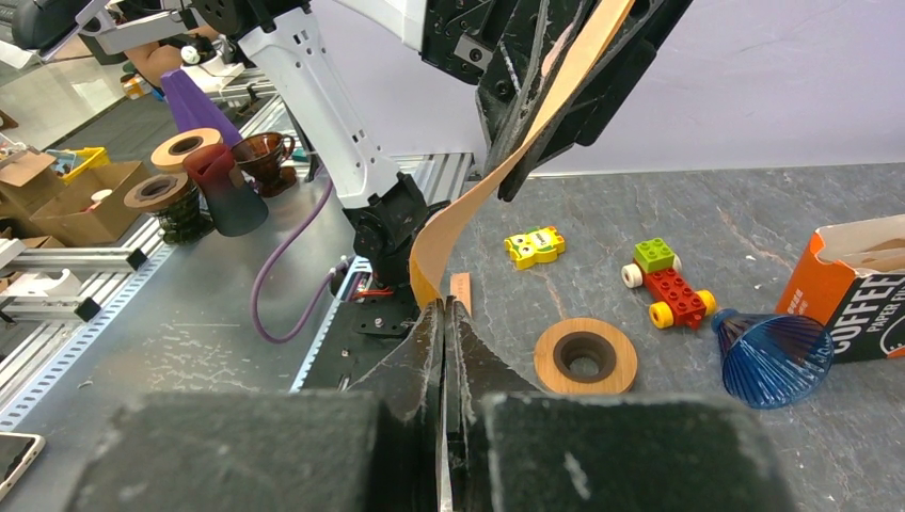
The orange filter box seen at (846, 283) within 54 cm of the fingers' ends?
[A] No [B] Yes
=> B
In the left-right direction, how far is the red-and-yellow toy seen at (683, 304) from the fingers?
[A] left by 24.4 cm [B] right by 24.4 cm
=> B
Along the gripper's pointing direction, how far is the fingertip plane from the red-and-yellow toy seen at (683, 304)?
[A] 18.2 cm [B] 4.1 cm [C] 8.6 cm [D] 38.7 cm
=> A
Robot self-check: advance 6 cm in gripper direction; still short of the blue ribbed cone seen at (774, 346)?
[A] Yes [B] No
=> A
